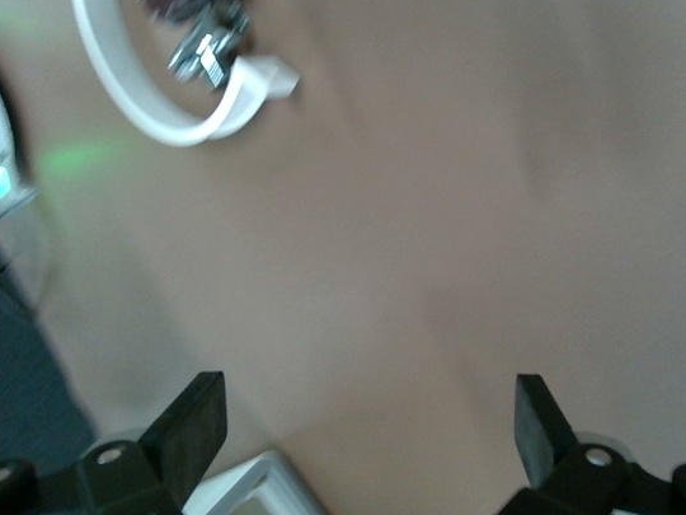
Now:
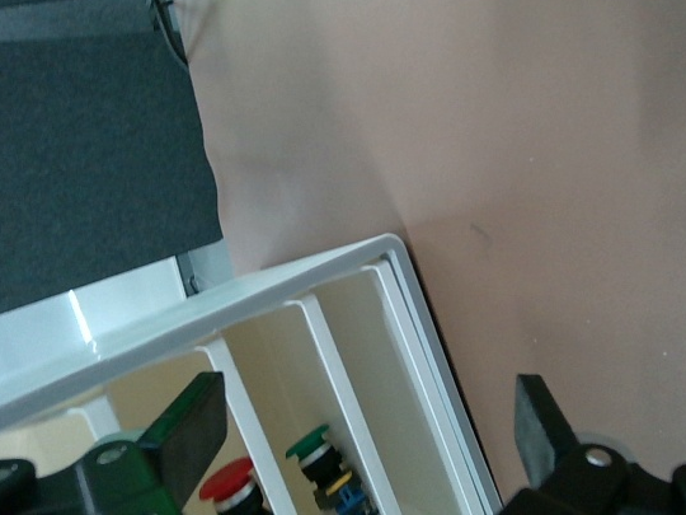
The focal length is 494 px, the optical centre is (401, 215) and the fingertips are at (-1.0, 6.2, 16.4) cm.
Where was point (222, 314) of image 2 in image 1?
out of view
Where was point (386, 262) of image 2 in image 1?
[269, 479]
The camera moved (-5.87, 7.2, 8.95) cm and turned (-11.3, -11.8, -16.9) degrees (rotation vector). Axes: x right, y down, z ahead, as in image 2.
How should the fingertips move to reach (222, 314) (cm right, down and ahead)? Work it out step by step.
Match in image 1: out of view, so can't triangulate
Estimated depth ≈ 29.3 cm
Right of the camera = (x - centre x) * depth / focal length = (222 - 401) * 29.3 / 494 = -10.6 cm
Down from the camera = (y - centre y) * depth / focal length = (314 - 215) * 29.3 / 494 = 5.9 cm
Offset = (right, down, depth) - fingertips = (-10.6, 5.9, 29.3) - (-1.0, 6.2, 16.4) = (-9.6, -0.3, 12.9) cm
Would the fingertips close on that exact spot? no
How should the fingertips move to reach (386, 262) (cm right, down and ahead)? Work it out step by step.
Match in image 1: (269, 479)
Lens distortion: small
Without the rotation = (269, 479) rotated by (11.3, 11.8, 16.9) degrees = (329, 328)
Disparity in y = 328 - 262 = 66 px
Pixels from centre = 328 - 215 = 113 px
Depth = (focal length * move down - pixels from centre * move ahead) / disparity = (494 * 7.2 - 113 * 8.95) / 66 = (3556.8 - 1011.35) / 66 = 2545.45 / 66 = 38.6 cm
Right of the camera = (x - centre x) * depth / focal length = (386 - 401) * 38.6 / 494 = -1.2 cm
Down from the camera = (y - centre y) * depth / focal length = (262 - 215) * 38.6 / 494 = 3.7 cm
Offset = (right, down, depth) - fingertips = (-1.2, 3.7, 38.6) - (-1.0, 6.2, 16.4) = (-0.2, -2.5, 22.2) cm
Would the fingertips close on that exact spot? no
